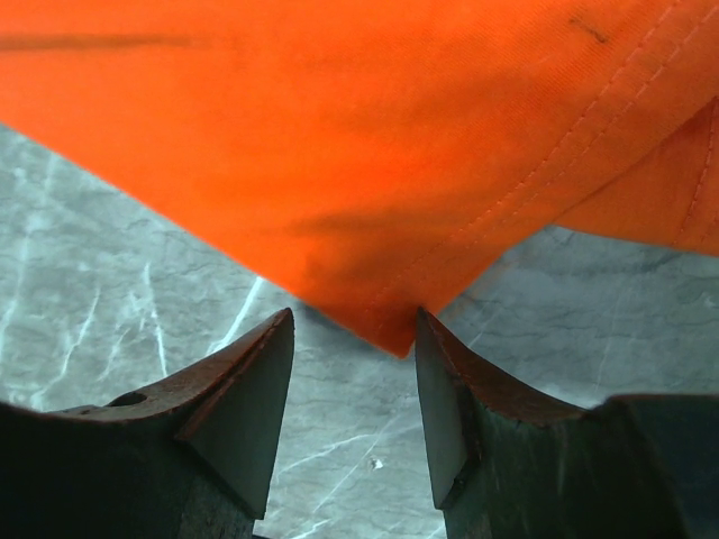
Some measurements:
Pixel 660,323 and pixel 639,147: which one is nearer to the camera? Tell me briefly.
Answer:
Pixel 639,147, it seems.
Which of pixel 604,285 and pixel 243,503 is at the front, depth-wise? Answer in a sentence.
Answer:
Pixel 243,503 is nearer.
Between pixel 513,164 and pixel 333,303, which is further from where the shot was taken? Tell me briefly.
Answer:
pixel 333,303
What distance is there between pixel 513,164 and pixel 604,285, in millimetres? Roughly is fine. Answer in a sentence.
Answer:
My estimate is 51 millimetres.
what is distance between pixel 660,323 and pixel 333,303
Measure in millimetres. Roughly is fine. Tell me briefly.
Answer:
About 107 millimetres apart.
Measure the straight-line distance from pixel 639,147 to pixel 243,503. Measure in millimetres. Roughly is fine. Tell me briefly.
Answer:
128 millimetres
